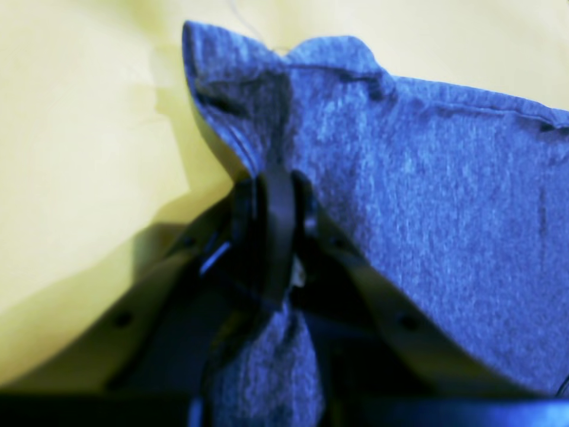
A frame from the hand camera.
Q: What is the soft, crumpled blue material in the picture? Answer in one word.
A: Fabric
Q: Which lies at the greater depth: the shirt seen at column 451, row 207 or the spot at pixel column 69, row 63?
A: the shirt seen at column 451, row 207
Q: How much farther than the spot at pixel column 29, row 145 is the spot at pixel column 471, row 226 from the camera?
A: 4.4 inches
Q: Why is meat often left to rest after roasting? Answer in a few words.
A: To keep its juices in
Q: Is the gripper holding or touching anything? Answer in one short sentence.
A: The dark gripper fingers appear to be pinching a fold of blue cloth.
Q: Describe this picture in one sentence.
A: A close-up of dark, blurry gripper fingers at a fold of heathered blue cloth, with a pale yellowish surface behind it.
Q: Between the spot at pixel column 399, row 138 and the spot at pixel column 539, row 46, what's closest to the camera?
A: the spot at pixel column 399, row 138
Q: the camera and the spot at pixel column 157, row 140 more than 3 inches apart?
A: yep
